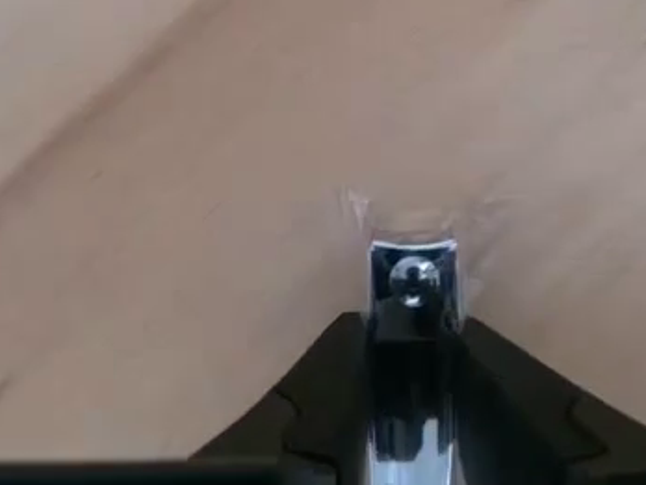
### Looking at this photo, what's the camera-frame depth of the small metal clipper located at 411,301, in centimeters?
Close to 10.0 centimeters.

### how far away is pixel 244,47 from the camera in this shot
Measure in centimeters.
Depth: 11.6 centimeters.

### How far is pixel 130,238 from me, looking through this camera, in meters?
It's about 0.118 meters away.

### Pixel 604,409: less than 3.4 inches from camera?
Yes

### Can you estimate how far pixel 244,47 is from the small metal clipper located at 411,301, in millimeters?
About 58 millimeters, straight-line.

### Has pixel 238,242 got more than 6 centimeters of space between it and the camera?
Yes

